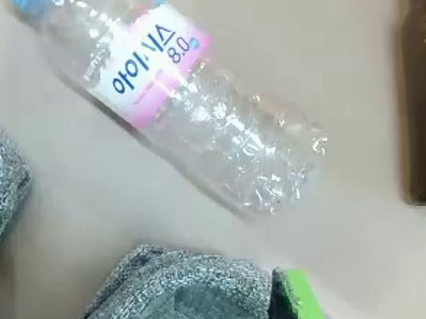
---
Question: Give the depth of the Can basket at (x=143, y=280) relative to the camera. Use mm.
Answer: About 177 mm

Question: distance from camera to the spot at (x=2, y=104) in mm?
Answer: About 243 mm

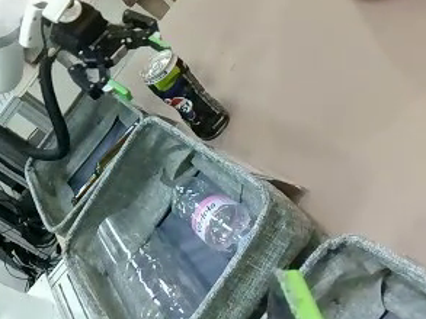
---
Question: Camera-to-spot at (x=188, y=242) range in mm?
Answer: About 628 mm

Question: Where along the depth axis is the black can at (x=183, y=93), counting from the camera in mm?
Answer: About 692 mm

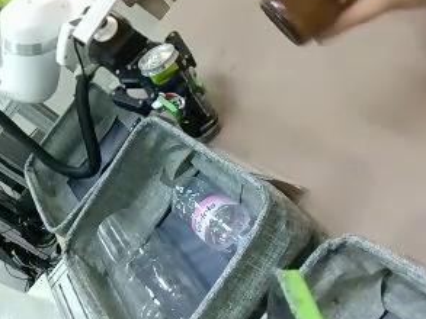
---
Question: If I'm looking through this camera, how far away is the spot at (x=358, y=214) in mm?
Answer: About 502 mm

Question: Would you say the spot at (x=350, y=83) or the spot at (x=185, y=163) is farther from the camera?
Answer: The spot at (x=185, y=163)

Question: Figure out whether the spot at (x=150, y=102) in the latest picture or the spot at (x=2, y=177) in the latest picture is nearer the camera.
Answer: The spot at (x=150, y=102) in the latest picture

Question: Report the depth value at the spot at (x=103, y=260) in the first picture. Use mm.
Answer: About 251 mm

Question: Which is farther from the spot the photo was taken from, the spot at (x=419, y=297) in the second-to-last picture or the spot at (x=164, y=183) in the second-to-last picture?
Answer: The spot at (x=164, y=183) in the second-to-last picture

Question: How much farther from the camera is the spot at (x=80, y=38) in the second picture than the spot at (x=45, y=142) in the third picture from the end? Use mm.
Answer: 488 mm

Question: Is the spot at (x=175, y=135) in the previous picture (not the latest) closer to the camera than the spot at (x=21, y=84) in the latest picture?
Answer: Yes

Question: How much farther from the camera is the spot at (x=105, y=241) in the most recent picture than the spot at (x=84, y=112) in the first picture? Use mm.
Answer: 431 mm

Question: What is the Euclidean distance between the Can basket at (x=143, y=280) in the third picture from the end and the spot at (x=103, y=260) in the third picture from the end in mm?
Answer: About 80 mm

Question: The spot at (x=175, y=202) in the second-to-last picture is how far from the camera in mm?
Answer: About 681 mm

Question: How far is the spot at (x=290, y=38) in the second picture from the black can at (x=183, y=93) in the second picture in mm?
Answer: About 180 mm

